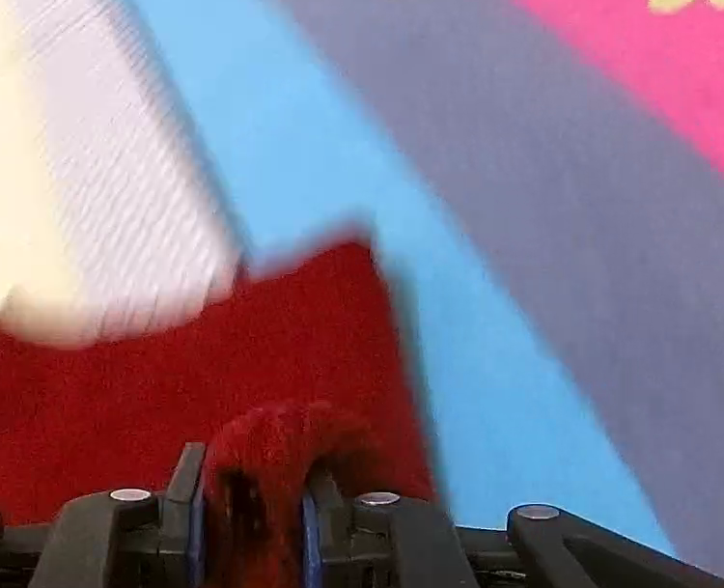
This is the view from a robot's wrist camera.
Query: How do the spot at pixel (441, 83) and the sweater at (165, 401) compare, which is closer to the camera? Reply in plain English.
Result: Looking at the spot at pixel (441, 83) and the sweater at (165, 401), the camera sits closer to the sweater at (165, 401).
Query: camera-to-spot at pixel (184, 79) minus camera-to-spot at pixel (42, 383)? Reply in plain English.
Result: The additional distance from the camera to the spot at pixel (184, 79), beyond the spot at pixel (42, 383), is 0.120 metres.
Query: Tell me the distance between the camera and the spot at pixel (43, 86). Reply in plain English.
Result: The z-distance from the camera to the spot at pixel (43, 86) is 0.585 metres.
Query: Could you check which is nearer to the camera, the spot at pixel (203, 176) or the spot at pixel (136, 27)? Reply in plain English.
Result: Comparing how far the spot at pixel (203, 176) and the spot at pixel (136, 27) are from the camera, the nearer is the spot at pixel (203, 176).
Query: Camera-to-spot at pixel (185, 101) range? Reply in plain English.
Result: Measured from the camera, the spot at pixel (185, 101) is 0.495 metres away.
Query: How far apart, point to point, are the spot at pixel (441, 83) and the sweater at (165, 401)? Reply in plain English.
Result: The vector from the spot at pixel (441, 83) to the sweater at (165, 401) has a length of 0.241 metres.
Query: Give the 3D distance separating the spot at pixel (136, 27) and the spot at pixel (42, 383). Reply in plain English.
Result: The spot at pixel (136, 27) and the spot at pixel (42, 383) are 0.333 metres apart.
